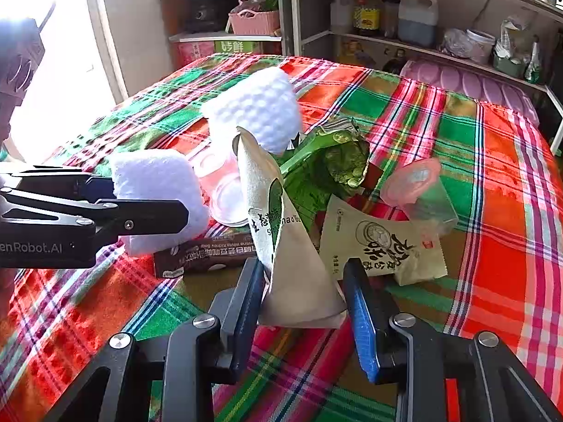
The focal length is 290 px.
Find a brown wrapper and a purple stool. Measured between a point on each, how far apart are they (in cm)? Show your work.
Brown wrapper: pixel (197, 256), depth: about 16.2 cm
Purple stool: pixel (465, 80), depth: about 88.1 cm
Gap in the image plane: about 83.3 cm
Depth gap = 88.1 - 16.2 = 71.9 cm
Total distance = sqrt(gap in the image plane^2 + depth gap^2) = sqrt(83.3^2 + 71.9^2) = 110.0 cm
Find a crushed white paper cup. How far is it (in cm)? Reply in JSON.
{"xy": [289, 256], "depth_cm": 10.1}
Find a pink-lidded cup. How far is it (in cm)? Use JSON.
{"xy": [419, 186], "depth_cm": 17.0}
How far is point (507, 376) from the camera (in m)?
0.047
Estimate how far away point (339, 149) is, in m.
0.139
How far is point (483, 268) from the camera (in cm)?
15.0
